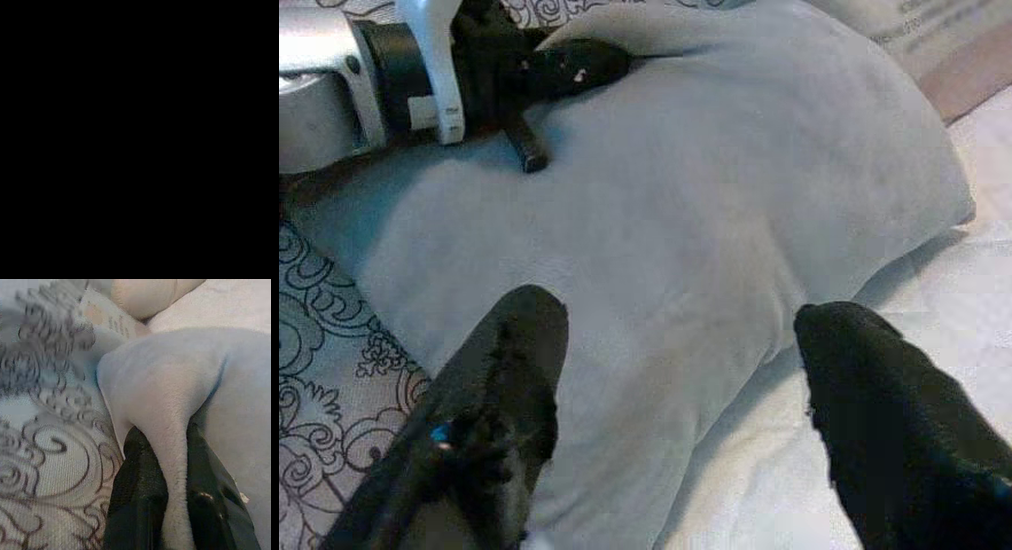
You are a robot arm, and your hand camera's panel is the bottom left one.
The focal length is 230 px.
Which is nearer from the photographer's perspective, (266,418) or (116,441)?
(266,418)

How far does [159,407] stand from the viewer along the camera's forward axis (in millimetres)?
75

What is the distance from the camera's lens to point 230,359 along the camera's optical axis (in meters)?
0.120

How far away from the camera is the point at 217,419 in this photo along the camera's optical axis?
0.331 ft

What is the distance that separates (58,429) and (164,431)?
0.084 metres

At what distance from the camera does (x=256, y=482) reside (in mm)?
80

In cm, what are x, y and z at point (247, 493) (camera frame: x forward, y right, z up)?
(7.9, 3.9, -2.8)

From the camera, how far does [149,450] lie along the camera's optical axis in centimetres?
7.1

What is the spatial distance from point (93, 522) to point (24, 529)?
2.7 cm

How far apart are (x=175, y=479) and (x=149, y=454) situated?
0.037 ft

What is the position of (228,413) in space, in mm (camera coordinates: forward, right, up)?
(101, 41, 0)

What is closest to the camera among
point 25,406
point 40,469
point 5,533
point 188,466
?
point 188,466

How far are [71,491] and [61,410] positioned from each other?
0.182ft

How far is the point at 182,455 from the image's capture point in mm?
65

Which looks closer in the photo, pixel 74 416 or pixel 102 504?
pixel 102 504

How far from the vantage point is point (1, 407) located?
12.7 centimetres

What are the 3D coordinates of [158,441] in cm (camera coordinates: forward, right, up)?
(6.9, 0.7, -0.8)

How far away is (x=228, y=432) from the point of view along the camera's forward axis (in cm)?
9.6

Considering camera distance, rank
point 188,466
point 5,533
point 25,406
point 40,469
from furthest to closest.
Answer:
point 25,406 > point 40,469 > point 5,533 > point 188,466

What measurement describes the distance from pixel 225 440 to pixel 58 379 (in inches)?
4.70

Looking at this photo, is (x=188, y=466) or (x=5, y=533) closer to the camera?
(x=188, y=466)

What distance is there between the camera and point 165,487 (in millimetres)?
62

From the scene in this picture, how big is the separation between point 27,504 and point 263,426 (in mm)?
102
